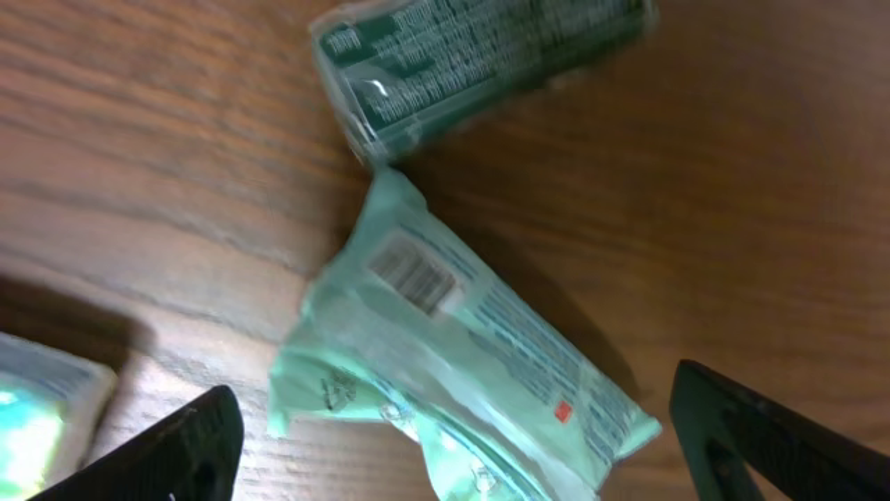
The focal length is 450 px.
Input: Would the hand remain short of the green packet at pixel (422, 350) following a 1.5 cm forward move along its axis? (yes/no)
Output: Yes.
